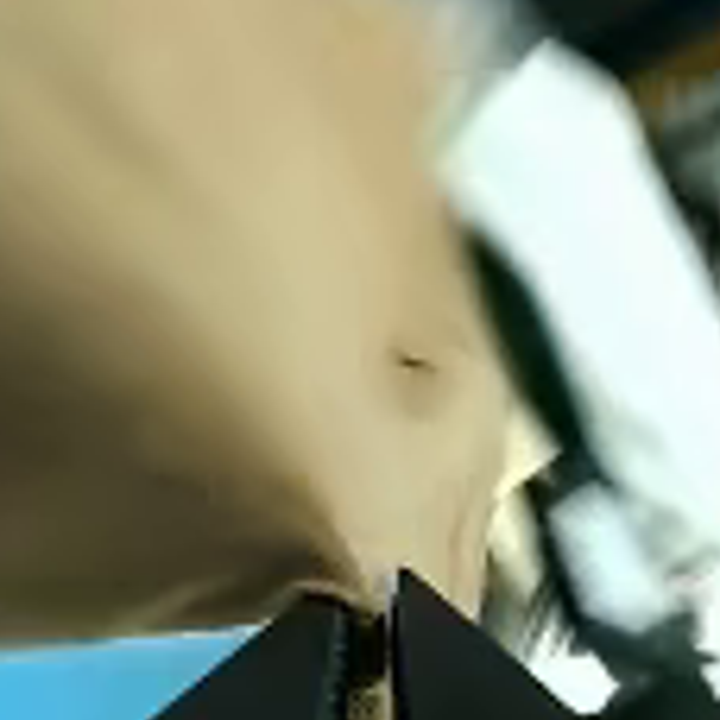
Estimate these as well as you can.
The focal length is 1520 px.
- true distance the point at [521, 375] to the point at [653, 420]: 8 centimeters
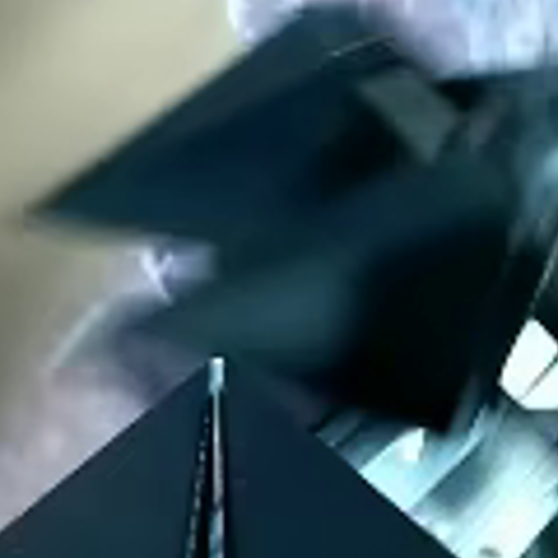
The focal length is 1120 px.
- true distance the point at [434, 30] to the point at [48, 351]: 33 centimeters
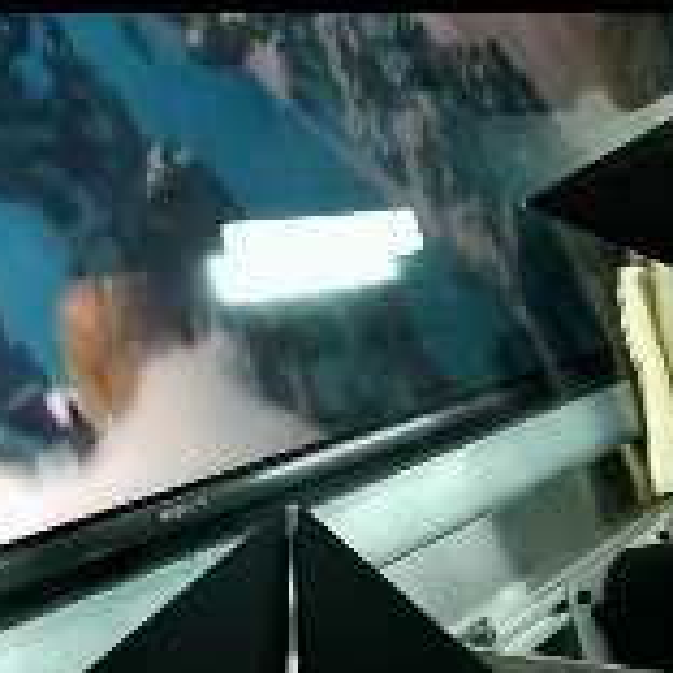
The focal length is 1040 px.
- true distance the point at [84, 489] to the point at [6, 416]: 4 centimeters
